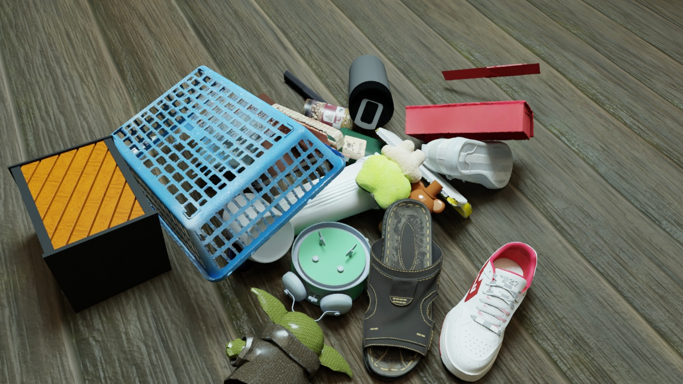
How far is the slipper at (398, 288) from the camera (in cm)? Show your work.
Edges: (412, 199), (393, 379)
Actual size across the line of sight ≈ 26.1 cm
Apparent size = √((412 - 393)² + (379 - 199)²) = 181 px
Focal length ≈ 490 px
Depth = focal length × actual size / apparent size = 490 × 26.1 / 181 = 70.7 cm
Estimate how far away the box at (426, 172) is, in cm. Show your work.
Edges: (379, 128), (471, 214)
Actual size across the line of sight ≈ 22.7 cm
Apparent size = √((471 - 379)² + (214 - 128)²) = 126 px
Depth = focal length × actual size / apparent size = 490 × 22.7 / 126 = 88.3 cm
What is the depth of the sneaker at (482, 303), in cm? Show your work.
Edges: (519, 242), (455, 376)
Actual size across the line of sight ≈ 22.0 cm
Apparent size = √((519 - 455)² + (376 - 242)²) = 148 px
Depth = focal length × actual size / apparent size = 490 × 22.0 / 148 = 72.8 cm
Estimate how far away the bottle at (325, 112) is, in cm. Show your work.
Edges: (303, 109), (352, 121)
Actual size across the line of sight ≈ 10.2 cm
Apparent size = √((352 - 303)² + (121 - 109)²) = 50 px
Depth = focal length × actual size / apparent size = 490 × 10.2 / 50 = 100.0 cm
